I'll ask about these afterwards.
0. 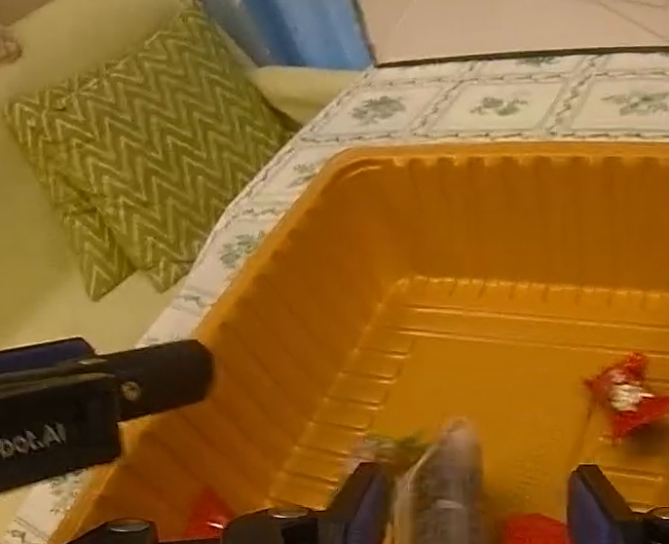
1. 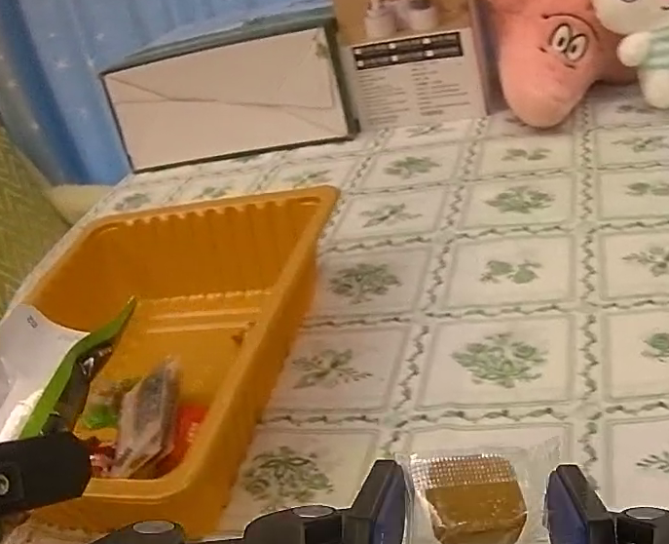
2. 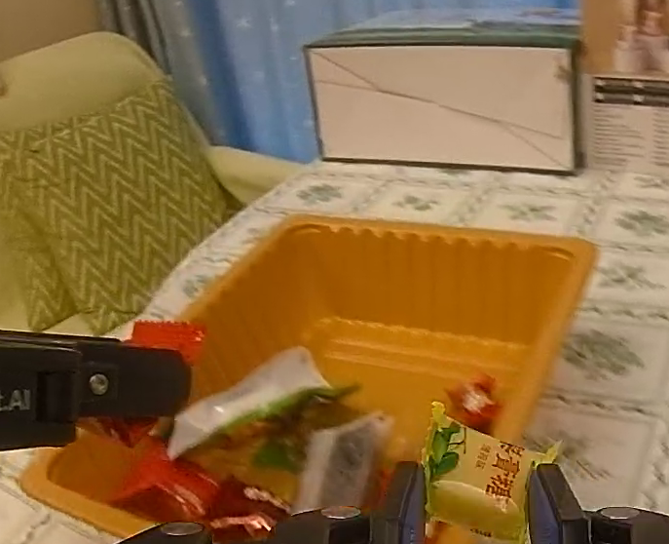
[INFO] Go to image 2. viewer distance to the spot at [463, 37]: 25.5 in
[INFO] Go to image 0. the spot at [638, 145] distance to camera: 11.5 in
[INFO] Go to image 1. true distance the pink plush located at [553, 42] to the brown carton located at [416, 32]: 5.2 in
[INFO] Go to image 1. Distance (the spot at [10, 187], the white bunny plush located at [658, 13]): 48.1 in
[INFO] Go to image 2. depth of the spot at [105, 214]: 49.9 in
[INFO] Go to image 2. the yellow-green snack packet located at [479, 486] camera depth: 5.6 in
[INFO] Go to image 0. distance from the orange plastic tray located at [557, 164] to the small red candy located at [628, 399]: 4.5 in
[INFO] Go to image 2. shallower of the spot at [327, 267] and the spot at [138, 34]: the spot at [327, 267]
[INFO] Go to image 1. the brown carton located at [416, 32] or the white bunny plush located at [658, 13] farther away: the brown carton
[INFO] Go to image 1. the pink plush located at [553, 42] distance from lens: 25.4 in
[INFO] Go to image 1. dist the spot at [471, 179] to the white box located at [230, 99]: 11.7 in
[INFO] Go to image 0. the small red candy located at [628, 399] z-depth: 9.8 in
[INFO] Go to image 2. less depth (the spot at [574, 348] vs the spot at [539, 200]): the spot at [574, 348]
